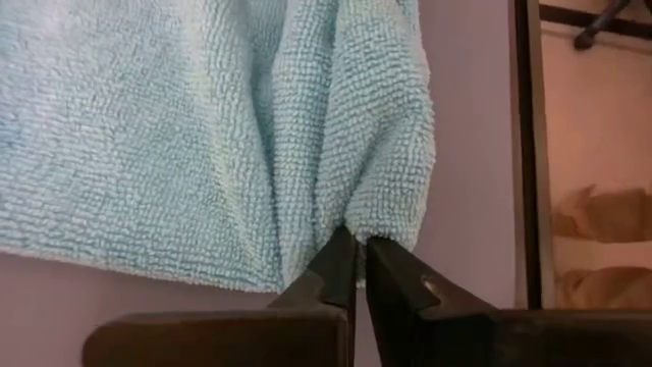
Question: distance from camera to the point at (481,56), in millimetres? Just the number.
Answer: 134

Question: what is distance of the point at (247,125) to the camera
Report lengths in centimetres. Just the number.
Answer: 11.3

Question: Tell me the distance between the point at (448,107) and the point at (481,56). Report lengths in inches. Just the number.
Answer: 1.1

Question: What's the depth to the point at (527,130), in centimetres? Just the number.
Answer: 13.2

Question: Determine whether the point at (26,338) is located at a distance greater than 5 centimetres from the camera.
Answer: yep

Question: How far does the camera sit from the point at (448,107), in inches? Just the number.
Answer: 5.0

